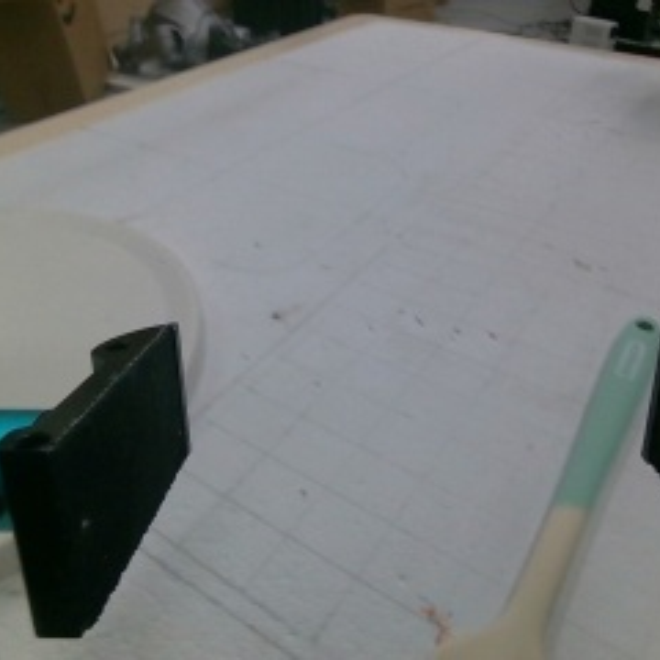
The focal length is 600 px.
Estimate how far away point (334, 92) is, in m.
0.478
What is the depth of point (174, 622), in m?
0.152
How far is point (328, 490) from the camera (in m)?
0.184
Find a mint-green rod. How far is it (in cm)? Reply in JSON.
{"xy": [631, 364], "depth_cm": 23.0}
